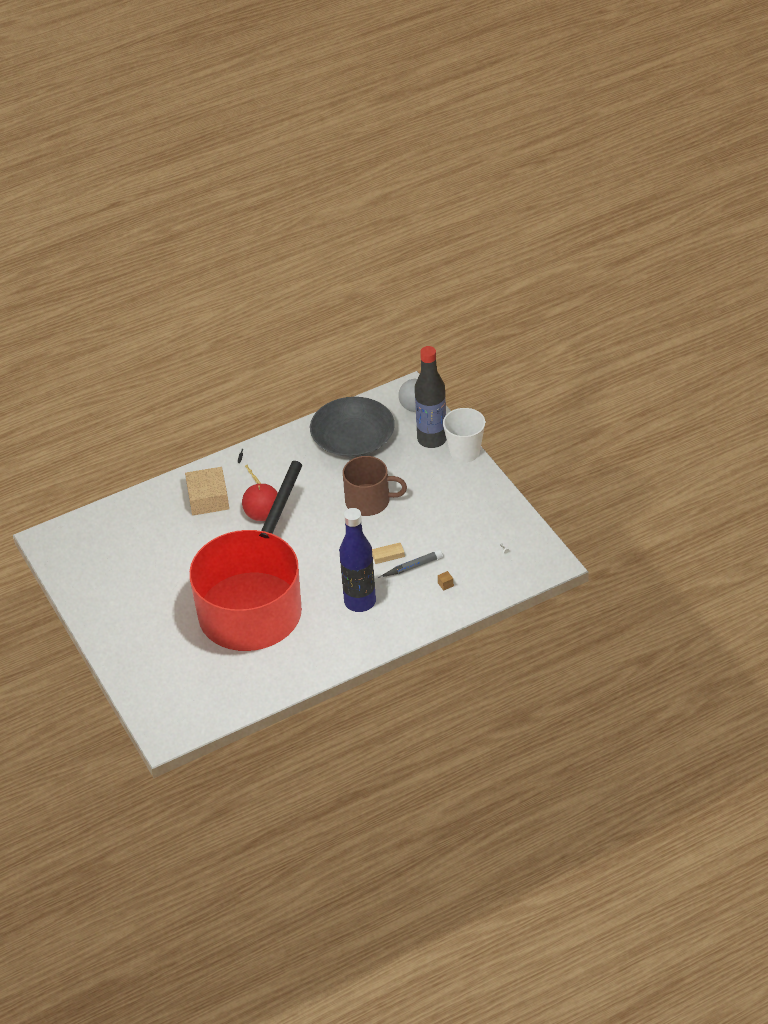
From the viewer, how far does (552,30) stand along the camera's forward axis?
6546 mm

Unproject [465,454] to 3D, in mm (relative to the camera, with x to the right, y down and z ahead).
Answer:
(160, -113, 4158)

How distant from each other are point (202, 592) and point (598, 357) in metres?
1.867

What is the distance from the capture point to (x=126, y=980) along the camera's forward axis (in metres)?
4.260

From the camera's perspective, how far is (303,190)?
19.830 feet

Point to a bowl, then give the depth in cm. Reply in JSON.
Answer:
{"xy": [352, 426], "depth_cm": 426.1}

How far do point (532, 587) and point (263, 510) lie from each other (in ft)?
1.767

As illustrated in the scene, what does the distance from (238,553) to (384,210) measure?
2226 millimetres

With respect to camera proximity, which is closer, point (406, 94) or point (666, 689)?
point (666, 689)

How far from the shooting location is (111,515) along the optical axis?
13.535ft

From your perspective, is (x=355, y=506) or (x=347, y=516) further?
(x=355, y=506)

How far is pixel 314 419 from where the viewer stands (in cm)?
423.8

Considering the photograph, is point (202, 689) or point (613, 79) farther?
point (613, 79)

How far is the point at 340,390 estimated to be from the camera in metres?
5.449

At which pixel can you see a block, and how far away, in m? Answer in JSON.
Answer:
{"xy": [388, 553], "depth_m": 3.999}

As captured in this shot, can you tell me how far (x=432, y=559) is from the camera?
398.9 centimetres

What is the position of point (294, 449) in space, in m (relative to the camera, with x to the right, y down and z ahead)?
(-0.179, -0.125, 4.229)

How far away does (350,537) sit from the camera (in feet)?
12.457

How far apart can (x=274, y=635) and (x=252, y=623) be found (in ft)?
0.210
